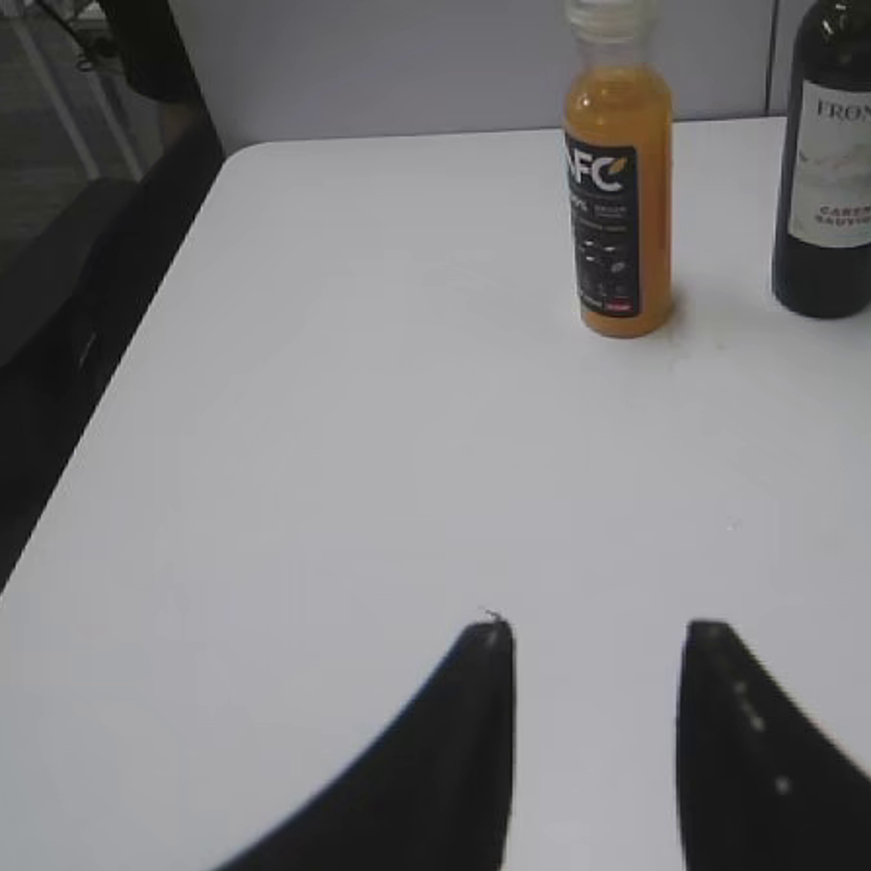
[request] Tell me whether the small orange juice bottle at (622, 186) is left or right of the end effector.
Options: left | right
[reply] right
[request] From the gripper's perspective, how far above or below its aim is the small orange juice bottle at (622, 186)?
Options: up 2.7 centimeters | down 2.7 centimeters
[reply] up 2.7 centimeters
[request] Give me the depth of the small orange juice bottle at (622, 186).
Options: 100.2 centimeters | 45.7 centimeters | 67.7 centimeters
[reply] 45.7 centimeters
